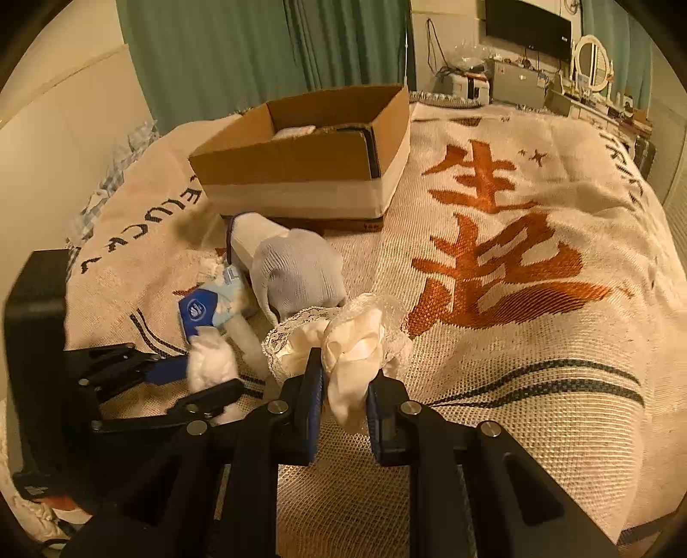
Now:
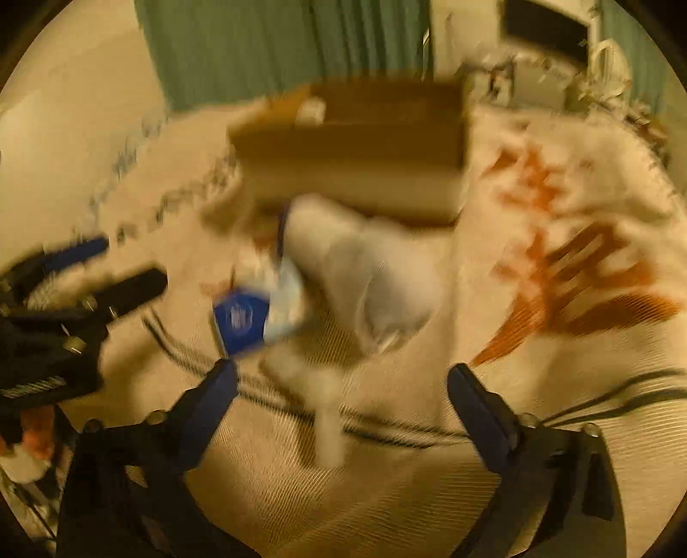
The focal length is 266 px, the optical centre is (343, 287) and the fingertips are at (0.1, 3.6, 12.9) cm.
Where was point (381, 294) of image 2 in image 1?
[281, 287]
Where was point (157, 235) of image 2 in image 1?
[141, 244]
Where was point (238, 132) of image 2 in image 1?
[194, 154]
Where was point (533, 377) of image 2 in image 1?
[428, 364]
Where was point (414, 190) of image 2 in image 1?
[337, 195]
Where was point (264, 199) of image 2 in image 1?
[225, 213]
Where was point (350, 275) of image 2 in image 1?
[259, 272]
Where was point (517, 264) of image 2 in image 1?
[439, 258]
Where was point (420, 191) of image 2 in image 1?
[342, 196]
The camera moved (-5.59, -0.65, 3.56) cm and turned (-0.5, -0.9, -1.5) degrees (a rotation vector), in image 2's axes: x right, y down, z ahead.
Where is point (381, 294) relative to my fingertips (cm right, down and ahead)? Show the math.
Match in image 1: (281, 287)
Lens distortion: small
With the camera's turn undone = (281, 287) rotated by (0.5, 0.9, 1.5) degrees = (285, 283)
Disparity in x = 285 - 381 = -96 px
Pixels from centre = 285 - 343 = -58 px
Depth = (focal length * move right - pixels from centre * move ahead) / disparity = (266 * (-5.59) - (-58) * 3.56) / (-96) = (-1486.94 - (-206.48)) / (-96) = -1280.46 / (-96) = 13.3 cm
Right of the camera = (x - centre x) * depth / focal length = (381 - 343) * 13.3 / 266 = 1.9 cm
Down from the camera = (y - centre y) * depth / focal length = (294 - 287) * 13.3 / 266 = 0.4 cm
From the fingertips = (right, down, depth) - fingertips = (1.9, 0.4, 13.3) - (0.1, 3.6, 12.9) = (1.8, -3.2, 0.4) cm
Would closing now pinch that exact spot? no
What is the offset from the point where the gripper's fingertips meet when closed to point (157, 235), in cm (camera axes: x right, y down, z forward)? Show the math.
Match in image 1: (141, 244)
Lens distortion: too large to triangulate
Depth by eye ≈ 24.0 cm
Right of the camera ≈ -20.8 cm
Down from the camera ≈ -5.9 cm
From the fingertips = (right, down, depth) - fingertips = (-20.8, -5.9, 24.0) - (0.1, 3.6, 12.9) = (-20.9, -9.5, 11.1) cm
Would closing now pinch that exact spot? no
